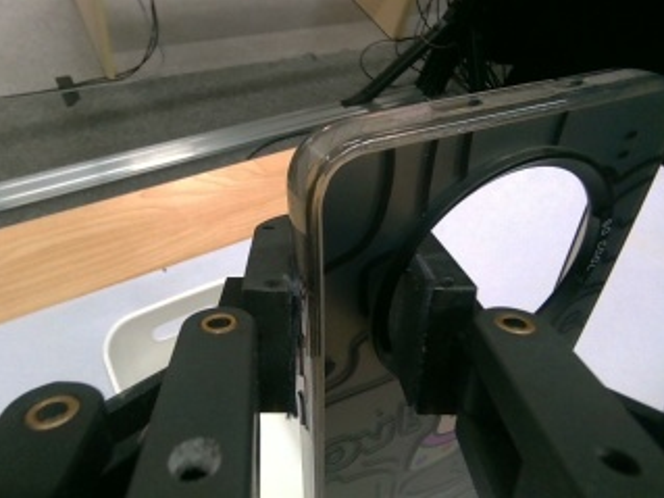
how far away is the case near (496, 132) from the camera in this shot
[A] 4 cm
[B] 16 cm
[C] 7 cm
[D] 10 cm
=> [C] 7 cm
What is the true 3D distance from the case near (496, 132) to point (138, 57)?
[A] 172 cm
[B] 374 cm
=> [A] 172 cm
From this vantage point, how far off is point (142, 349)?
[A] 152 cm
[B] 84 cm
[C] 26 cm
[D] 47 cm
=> [C] 26 cm
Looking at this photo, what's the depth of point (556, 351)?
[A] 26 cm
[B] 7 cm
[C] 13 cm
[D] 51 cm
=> [B] 7 cm
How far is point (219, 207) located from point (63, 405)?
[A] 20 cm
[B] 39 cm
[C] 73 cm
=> [B] 39 cm
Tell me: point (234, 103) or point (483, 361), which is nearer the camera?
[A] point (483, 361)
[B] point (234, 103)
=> [A] point (483, 361)
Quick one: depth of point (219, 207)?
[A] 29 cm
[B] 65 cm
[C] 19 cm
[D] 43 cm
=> [D] 43 cm
